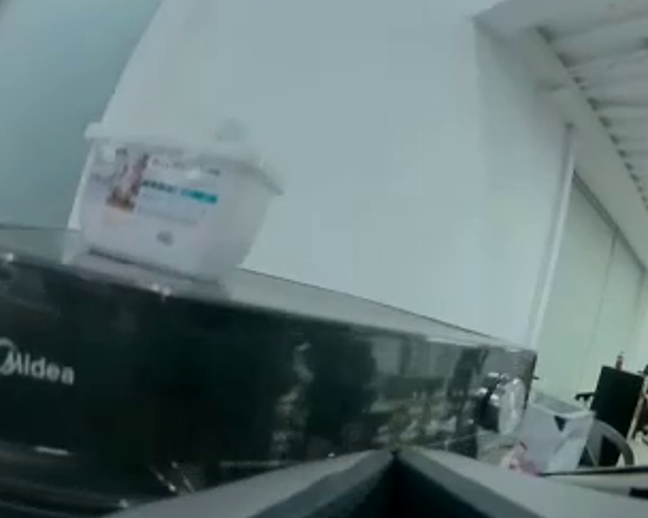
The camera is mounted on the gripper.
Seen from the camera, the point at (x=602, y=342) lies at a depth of 2.71 m.
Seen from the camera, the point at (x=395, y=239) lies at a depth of 1.28 m.
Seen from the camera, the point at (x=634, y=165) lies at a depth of 2.02 m.
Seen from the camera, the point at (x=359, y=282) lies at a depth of 1.23 m.
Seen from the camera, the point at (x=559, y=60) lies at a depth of 1.55 m.
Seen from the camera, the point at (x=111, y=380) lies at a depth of 0.15 m.
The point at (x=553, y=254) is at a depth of 1.74 m.
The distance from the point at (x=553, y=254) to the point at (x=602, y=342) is 2.14 m.
